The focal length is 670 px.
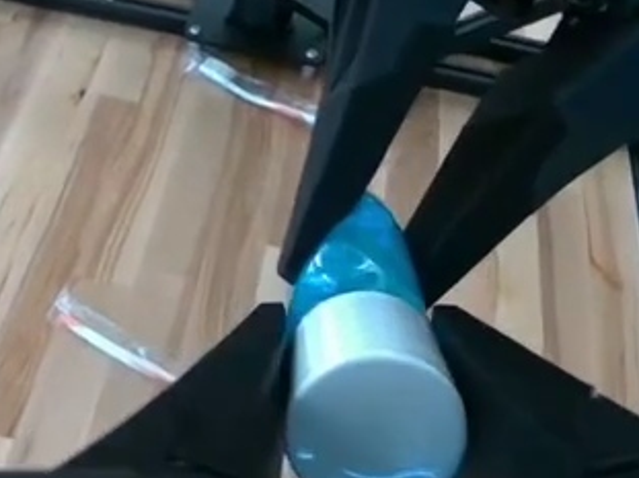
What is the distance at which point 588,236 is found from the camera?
22.67 inches

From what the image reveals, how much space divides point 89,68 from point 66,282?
0.692ft

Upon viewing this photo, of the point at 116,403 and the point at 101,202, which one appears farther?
the point at 101,202

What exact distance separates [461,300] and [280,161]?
0.614 feet

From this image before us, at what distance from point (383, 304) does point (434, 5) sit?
5.3cm

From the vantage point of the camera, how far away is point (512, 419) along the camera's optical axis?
0.245 feet

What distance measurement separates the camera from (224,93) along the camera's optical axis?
0.590 meters

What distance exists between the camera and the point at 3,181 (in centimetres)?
50.8

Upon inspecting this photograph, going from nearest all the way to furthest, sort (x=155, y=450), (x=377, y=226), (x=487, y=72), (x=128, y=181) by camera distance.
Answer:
(x=155, y=450)
(x=377, y=226)
(x=128, y=181)
(x=487, y=72)

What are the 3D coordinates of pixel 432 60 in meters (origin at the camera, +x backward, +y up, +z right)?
(-0.115, 0.031, 0.019)

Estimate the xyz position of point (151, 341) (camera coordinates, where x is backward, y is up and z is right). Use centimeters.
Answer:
(-46.3, -7.2, -11.8)

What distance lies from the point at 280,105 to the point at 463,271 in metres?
0.485

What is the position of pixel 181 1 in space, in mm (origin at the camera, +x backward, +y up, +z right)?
(-630, 228, -132)

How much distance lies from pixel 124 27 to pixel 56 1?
0.219 ft

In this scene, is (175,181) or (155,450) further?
(175,181)

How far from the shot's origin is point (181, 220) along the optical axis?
1.696 ft

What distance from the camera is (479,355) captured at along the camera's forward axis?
0.282 ft

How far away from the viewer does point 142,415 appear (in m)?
0.068

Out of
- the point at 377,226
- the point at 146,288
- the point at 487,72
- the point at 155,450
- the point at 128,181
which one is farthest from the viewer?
the point at 487,72

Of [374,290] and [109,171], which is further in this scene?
[109,171]

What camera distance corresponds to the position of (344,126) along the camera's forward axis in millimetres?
116

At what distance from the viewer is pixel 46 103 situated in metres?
0.551

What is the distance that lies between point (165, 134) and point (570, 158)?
474mm
